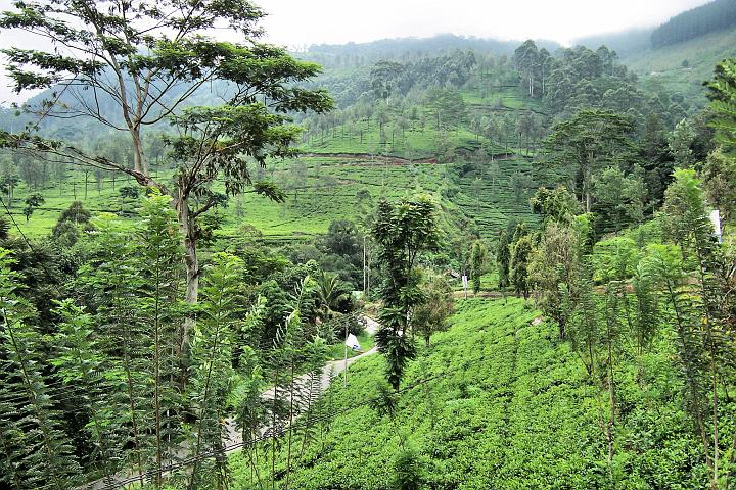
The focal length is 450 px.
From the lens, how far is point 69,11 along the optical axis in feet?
32.9

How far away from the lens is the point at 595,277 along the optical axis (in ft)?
27.7

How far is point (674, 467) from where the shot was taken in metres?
7.00

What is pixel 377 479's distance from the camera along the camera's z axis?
9.69m

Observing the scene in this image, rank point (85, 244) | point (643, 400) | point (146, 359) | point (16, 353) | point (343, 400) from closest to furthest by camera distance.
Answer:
point (16, 353)
point (146, 359)
point (643, 400)
point (343, 400)
point (85, 244)

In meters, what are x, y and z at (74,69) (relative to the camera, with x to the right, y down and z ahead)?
(-6.84, -4.08, 10.41)

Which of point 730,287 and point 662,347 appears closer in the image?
point 730,287

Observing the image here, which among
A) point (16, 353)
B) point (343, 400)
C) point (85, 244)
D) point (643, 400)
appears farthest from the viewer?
point (85, 244)

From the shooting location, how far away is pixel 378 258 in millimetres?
13664

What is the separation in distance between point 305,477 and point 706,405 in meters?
8.43

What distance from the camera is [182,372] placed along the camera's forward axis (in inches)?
236

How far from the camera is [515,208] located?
219ft

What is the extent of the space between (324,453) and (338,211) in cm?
5216

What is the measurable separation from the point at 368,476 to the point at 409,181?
201 feet

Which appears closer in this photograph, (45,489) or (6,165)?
(45,489)

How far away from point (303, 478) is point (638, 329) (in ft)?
26.2

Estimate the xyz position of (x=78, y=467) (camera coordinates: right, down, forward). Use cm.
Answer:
(-308, 237, 476)

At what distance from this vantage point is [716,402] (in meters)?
5.28

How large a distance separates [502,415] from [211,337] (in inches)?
322

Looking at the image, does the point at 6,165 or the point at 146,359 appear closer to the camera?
the point at 146,359

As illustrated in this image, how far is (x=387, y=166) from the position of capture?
7756 centimetres

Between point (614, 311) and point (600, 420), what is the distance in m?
2.02

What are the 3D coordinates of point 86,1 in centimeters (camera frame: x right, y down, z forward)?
(-641, -555, 1017)
